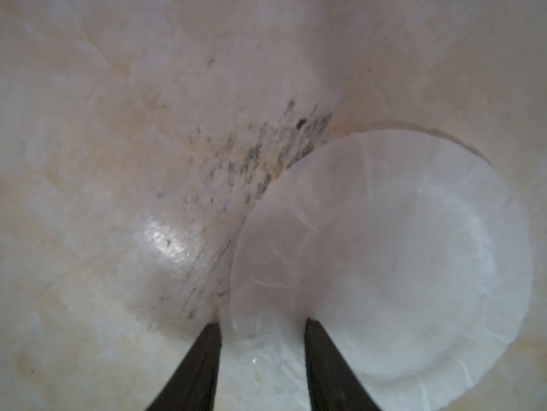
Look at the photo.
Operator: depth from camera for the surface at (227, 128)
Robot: 8.1 cm
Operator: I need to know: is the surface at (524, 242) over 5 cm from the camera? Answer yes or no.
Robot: yes
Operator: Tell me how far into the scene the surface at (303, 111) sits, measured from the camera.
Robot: 8.2 cm
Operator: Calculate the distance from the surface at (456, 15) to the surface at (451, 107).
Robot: 2.7 cm
